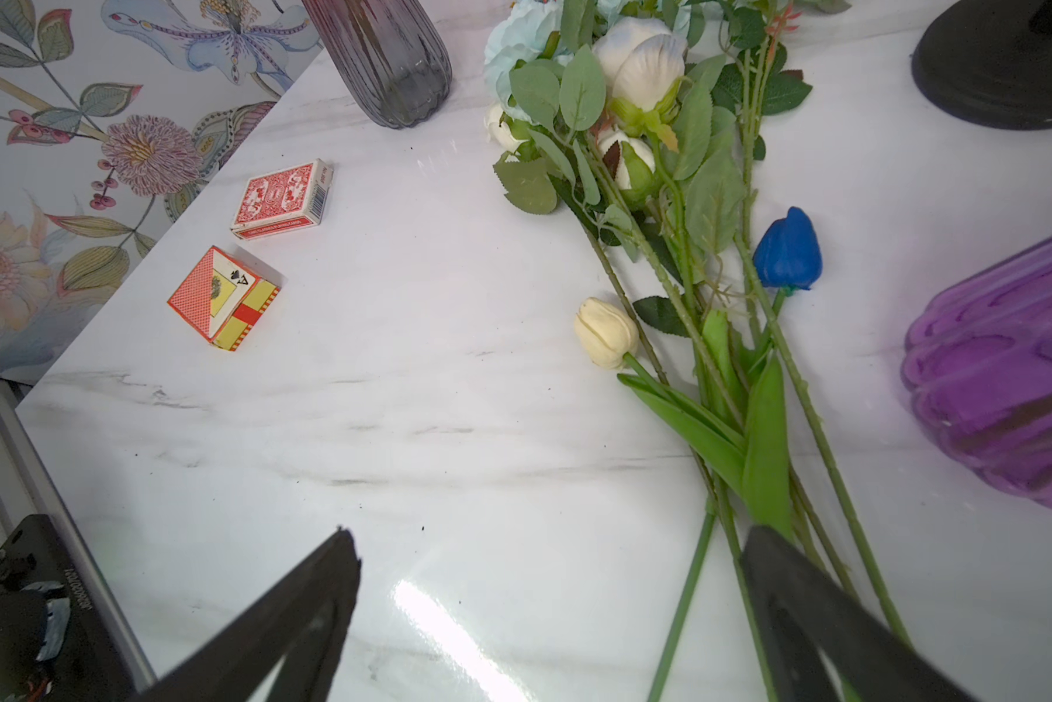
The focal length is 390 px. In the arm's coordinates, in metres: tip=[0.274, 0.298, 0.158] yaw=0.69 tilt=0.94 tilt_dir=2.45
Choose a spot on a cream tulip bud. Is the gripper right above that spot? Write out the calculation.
Cream tulip bud: at (605, 327)
Where the gripper would land: (614, 550)
Offset right in the picture ≈ 0.006 m (measured parallel to the ground, though from here the point appears left of the landing spot)
Offset up in the picture ≈ 0.111 m
Picture right, in the arm's axes = (cos(yaw), sin(yaw)) = (cos(0.69), sin(0.69)) = (0.771, 0.637)
Picture up, in the arm's axes = (-sin(yaw), cos(yaw)) = (-0.637, 0.771)
Move = offset right · picture right + offset up · picture up = 0.006 · (0.771, 0.637) + 0.111 · (-0.637, 0.771) = (-0.066, 0.089) m
Goal = tip + move = (0.274, 0.298) + (-0.066, 0.089) = (0.208, 0.387) m
Distance to move = √((-0.066)² + 0.089²) = 0.111 m
Lined up (within 0.02 m)? 0.111 ≥ 0.02, so no
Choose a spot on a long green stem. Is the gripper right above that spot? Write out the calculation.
Long green stem: at (710, 515)
Where the gripper would land: (614, 550)
Offset right in the picture ≈ 0.053 m
Offset up in the picture ≈ 0.016 m
Picture right, in the arm's axes = (cos(yaw), sin(yaw)) = (cos(0.69), sin(0.69)) = (0.771, 0.637)
Picture up, in the arm's axes = (-sin(yaw), cos(yaw)) = (-0.637, 0.771)
Move = offset right · picture right + offset up · picture up = 0.053 · (0.771, 0.637) + 0.016 · (-0.637, 0.771) = (0.031, 0.046) m
Goal = tip + move = (0.274, 0.298) + (0.031, 0.046) = (0.305, 0.344) m
Distance to move = √(0.031² + 0.046²) = 0.055 m
Lined up (within 0.02 m)? 0.055 ≥ 0.02, so no
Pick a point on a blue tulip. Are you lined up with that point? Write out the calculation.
Blue tulip: at (789, 254)
Where the gripper would land: (614, 550)
Offset right in the picture ≈ 0.112 m
Offset up in the picture ≈ 0.140 m
Picture right, in the arm's axes = (cos(yaw), sin(yaw)) = (cos(0.69), sin(0.69)) = (0.771, 0.637)
Picture up, in the arm's axes = (-sin(yaw), cos(yaw)) = (-0.637, 0.771)
Move = offset right · picture right + offset up · picture up = 0.112 · (0.771, 0.637) + 0.140 · (-0.637, 0.771) = (-0.003, 0.179) m
Goal = tip + move = (0.274, 0.298) + (-0.003, 0.179) = (0.271, 0.477) m
Distance to move = √((-0.003)² + 0.179²) = 0.179 m
Lined up (within 0.02 m)? 0.179 ≥ 0.02, so no
